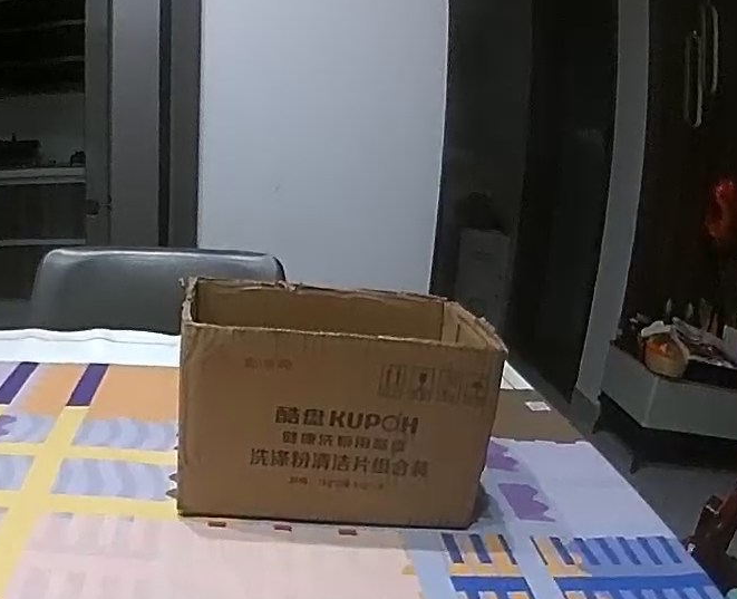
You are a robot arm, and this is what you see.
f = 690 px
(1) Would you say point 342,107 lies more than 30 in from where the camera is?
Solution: Yes
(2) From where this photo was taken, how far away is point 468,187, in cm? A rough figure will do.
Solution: About 406 cm
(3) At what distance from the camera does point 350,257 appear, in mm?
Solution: About 1719 mm
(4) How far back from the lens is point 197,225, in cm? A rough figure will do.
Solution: About 163 cm
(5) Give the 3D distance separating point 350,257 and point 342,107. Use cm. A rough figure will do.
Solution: About 37 cm
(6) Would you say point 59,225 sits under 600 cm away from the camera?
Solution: Yes
